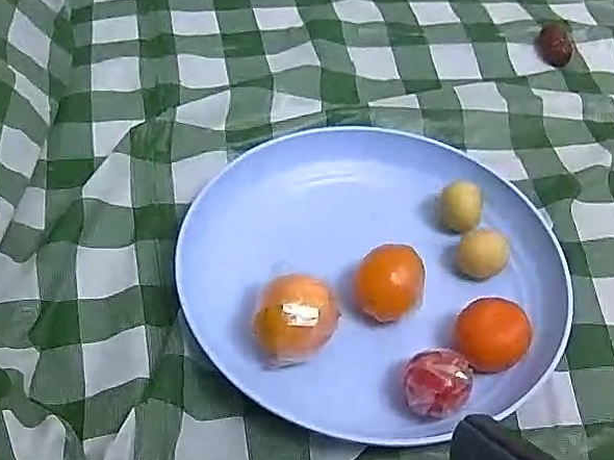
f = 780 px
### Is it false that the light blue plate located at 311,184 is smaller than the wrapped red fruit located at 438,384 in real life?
yes

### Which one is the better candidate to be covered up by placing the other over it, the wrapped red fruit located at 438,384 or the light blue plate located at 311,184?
the wrapped red fruit

